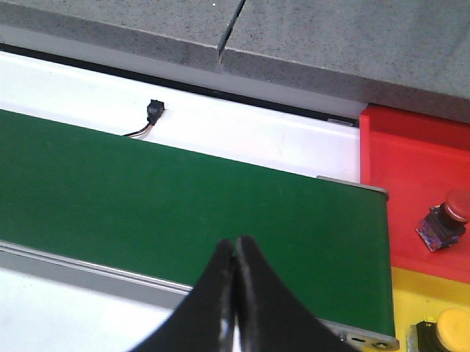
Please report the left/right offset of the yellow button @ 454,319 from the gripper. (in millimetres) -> It's 181 mm to the right.
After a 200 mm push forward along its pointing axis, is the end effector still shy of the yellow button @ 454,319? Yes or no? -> No
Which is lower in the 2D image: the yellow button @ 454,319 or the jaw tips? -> The yellow button @ 454,319 is lower in the 2D image.
